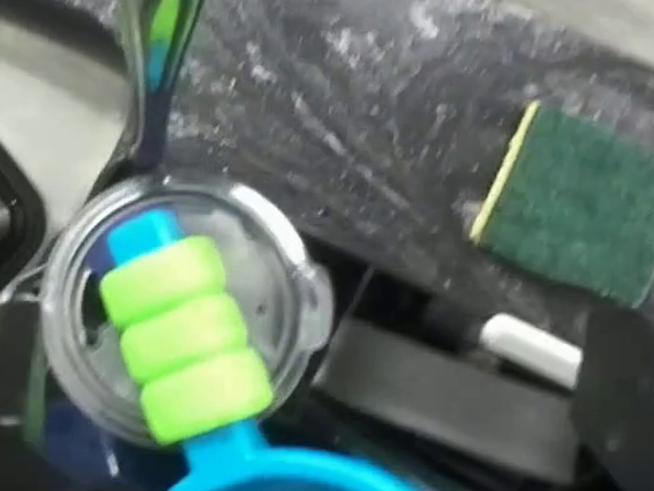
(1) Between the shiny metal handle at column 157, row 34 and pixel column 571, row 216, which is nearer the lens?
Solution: the shiny metal handle at column 157, row 34
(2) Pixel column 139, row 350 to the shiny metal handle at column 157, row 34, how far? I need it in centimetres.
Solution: 10.0 centimetres
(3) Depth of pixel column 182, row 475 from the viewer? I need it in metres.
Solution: 0.306 metres
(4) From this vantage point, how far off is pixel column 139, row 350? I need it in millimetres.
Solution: 281 millimetres
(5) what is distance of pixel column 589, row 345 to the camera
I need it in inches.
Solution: 6.7 inches
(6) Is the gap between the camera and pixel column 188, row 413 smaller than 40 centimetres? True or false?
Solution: true
